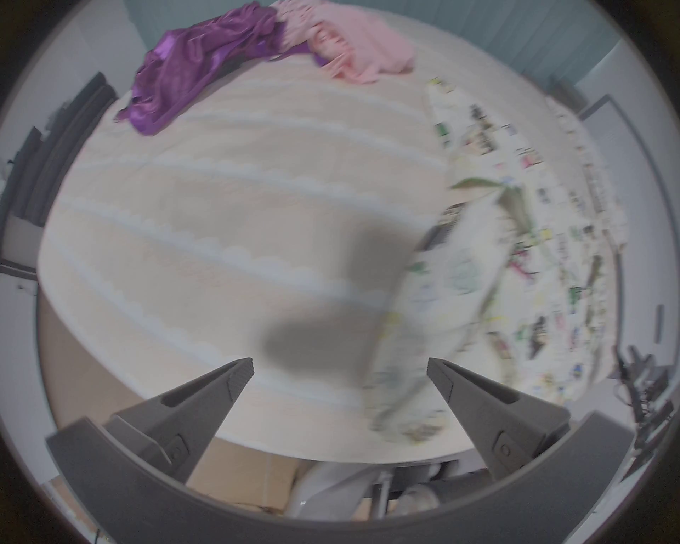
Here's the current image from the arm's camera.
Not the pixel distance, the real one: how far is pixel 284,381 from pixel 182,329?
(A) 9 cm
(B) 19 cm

(A)

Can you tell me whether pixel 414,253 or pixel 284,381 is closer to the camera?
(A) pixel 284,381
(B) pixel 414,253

(A)

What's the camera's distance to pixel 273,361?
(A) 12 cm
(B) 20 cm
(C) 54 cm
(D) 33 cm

(A)

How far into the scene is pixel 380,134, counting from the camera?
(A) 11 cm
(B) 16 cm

(B)

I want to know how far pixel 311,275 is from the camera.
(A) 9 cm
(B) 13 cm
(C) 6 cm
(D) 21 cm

(B)

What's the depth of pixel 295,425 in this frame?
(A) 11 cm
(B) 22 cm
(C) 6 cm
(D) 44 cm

(A)

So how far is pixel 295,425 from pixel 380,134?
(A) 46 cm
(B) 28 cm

(B)

